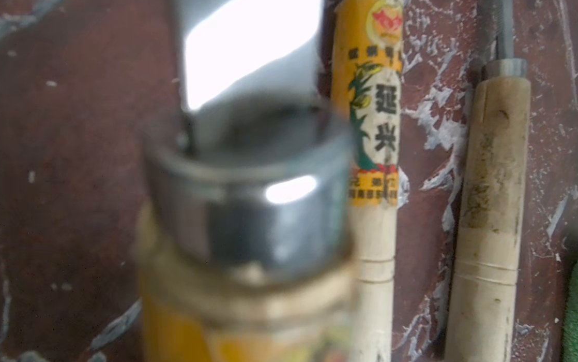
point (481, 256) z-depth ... 166 mm
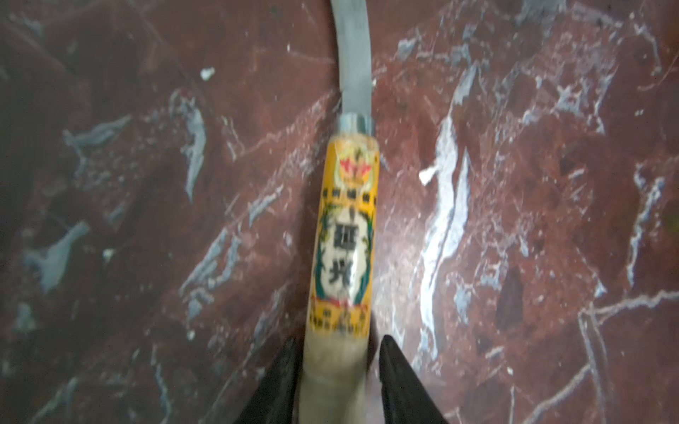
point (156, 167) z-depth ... 93 mm
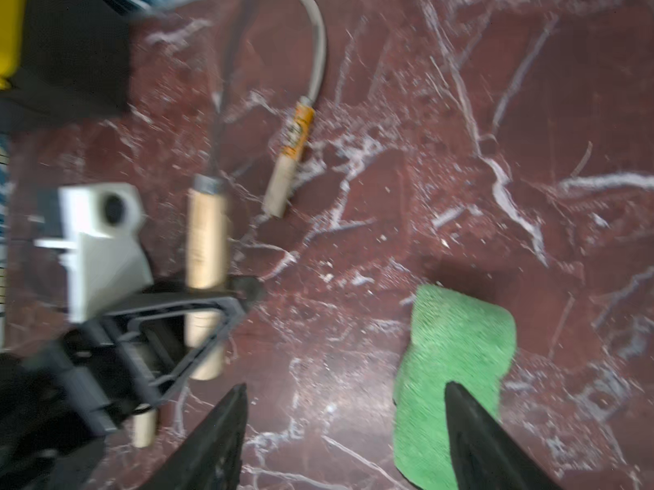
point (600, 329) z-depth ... 239 mm
